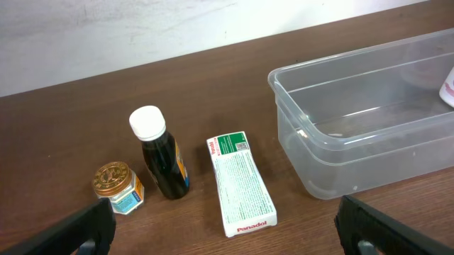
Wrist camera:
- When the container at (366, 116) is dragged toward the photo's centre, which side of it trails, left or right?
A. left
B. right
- B
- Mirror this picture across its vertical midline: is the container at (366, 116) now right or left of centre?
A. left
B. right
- A
